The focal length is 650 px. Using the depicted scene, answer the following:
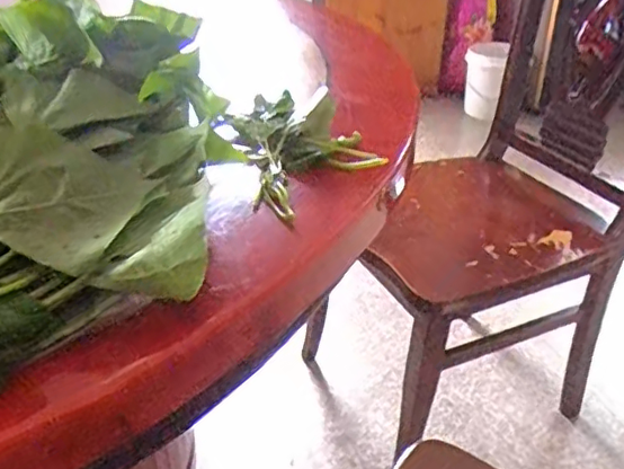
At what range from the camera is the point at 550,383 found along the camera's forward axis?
1341 millimetres

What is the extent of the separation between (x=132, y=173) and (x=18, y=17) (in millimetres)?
107

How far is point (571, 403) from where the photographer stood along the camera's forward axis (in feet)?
4.13

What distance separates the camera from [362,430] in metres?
1.26

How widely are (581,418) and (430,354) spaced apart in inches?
18.56

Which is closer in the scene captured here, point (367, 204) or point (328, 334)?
point (367, 204)

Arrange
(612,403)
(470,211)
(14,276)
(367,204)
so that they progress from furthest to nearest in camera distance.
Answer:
(612,403)
(470,211)
(367,204)
(14,276)

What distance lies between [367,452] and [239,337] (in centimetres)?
95.3

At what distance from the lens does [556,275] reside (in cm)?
100.5

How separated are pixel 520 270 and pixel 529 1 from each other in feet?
1.70

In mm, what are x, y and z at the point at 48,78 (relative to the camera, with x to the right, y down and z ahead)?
(-150, -89, 370)

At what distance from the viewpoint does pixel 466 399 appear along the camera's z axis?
131.9cm

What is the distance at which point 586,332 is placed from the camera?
115.4cm

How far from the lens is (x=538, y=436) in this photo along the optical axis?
1232 mm

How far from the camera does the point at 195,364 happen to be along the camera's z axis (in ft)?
1.08

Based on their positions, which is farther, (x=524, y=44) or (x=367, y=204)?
(x=524, y=44)

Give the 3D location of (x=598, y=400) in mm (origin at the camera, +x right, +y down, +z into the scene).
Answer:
(577, 334, 1304)

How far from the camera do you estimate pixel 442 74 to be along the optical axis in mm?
2617

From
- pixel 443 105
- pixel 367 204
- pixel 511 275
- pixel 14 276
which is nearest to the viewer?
pixel 14 276

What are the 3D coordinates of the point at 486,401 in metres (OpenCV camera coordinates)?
(0.353, 0.339, 1.314)

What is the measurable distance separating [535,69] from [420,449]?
787mm

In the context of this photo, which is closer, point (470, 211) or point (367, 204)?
point (367, 204)

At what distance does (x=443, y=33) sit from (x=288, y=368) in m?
1.75
